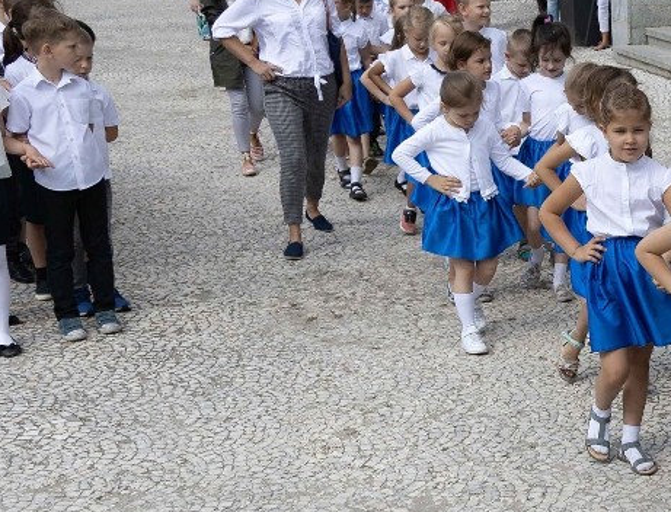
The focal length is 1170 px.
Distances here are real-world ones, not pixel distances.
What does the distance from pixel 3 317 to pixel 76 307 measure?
393 mm

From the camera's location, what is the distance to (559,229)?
445 cm

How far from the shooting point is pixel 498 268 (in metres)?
6.63

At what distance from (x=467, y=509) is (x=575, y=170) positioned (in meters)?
1.31

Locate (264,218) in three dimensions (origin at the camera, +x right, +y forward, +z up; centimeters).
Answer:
(-46, 762, 24)

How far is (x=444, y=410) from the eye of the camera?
486cm

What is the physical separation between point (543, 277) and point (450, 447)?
80.2 inches

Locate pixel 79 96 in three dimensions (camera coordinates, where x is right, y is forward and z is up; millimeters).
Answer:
(-1237, 5599, 769)

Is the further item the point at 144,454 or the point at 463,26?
the point at 463,26

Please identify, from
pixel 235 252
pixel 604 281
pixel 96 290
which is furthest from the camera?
pixel 235 252

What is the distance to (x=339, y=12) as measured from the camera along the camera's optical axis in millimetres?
8004

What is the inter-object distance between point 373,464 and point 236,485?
1.70 ft

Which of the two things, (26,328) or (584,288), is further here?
(26,328)

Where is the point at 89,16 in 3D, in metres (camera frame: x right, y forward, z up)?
(-3.49, 16.42, 3.40)

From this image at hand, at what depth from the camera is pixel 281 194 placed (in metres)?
6.88

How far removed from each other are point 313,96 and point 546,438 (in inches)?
114

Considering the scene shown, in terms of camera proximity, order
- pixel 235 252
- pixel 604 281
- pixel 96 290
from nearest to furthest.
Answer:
pixel 604 281, pixel 96 290, pixel 235 252

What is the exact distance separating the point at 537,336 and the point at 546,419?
90cm

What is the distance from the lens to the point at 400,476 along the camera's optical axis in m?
4.35

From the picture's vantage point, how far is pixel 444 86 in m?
5.42

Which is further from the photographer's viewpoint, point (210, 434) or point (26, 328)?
point (26, 328)

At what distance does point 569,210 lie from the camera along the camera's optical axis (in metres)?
5.22

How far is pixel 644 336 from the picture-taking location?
4176mm
